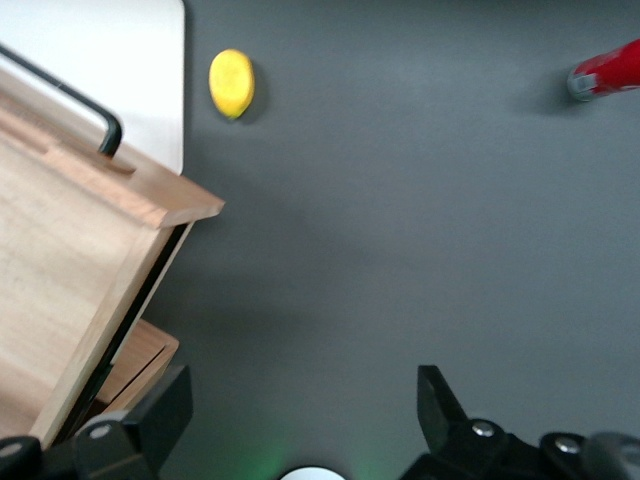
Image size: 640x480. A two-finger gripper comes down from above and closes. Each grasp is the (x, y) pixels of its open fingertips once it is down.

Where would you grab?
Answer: [[209, 88], [263, 85]]

